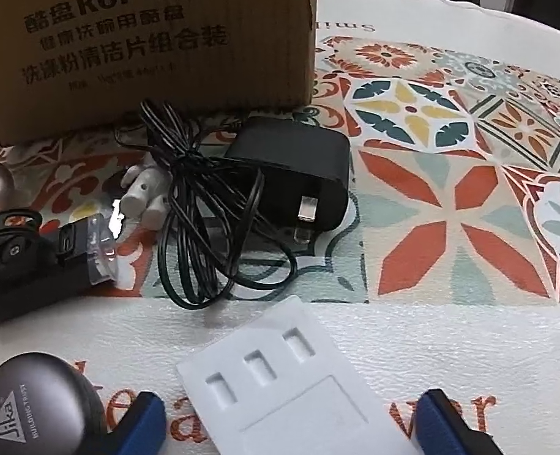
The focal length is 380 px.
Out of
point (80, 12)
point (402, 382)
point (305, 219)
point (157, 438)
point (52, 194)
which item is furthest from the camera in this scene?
point (52, 194)

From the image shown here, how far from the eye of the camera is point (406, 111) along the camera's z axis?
0.231 meters

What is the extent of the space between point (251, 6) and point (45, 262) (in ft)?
0.508

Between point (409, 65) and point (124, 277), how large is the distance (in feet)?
0.890

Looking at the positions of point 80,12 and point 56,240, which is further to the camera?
point 80,12

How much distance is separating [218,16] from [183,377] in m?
0.173

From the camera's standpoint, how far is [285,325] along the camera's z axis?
0.116 metres

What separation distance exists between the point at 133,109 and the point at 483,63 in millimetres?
312

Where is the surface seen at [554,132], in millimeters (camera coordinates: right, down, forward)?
(209, -85, 231)

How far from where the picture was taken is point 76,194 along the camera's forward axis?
0.619 ft

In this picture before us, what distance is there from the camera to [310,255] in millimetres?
153

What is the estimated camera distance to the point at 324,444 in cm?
9.0

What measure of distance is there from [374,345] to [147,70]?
0.187 metres

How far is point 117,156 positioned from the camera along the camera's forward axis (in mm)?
208

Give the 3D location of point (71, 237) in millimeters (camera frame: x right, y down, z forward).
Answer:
(-84, 1, 137)

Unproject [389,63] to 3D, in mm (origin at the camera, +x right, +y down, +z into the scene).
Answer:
(88, -139, 285)

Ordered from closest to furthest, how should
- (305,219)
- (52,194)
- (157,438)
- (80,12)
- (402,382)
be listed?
(157,438)
(402,382)
(305,219)
(80,12)
(52,194)

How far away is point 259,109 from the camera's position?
0.227m

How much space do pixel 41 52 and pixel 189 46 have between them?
0.300 feet

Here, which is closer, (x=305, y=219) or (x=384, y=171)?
(x=305, y=219)

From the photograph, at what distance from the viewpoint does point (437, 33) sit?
35.6 centimetres

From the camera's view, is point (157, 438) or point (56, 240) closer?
point (157, 438)

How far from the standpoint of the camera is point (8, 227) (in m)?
0.116
